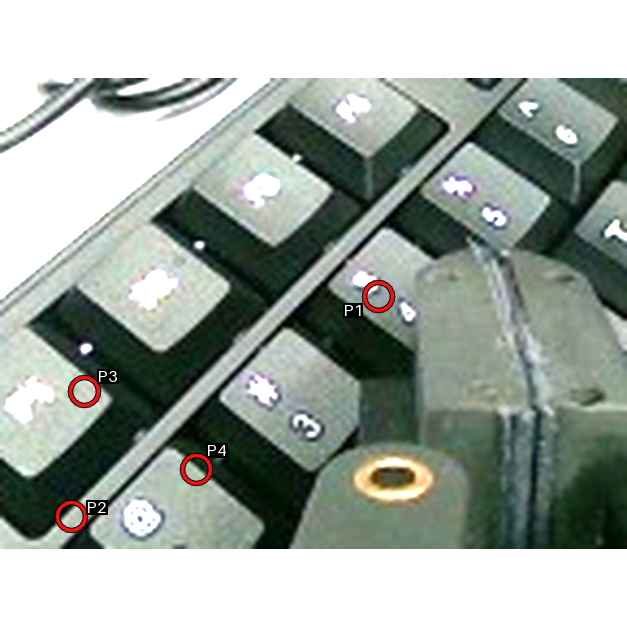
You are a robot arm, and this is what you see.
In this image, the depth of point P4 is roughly 0.10 m.
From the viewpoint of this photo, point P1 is 0.11 m away.
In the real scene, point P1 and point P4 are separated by 0.03 m, point to point.
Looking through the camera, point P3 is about 0.11 m away.
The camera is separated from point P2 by 0.10 m.
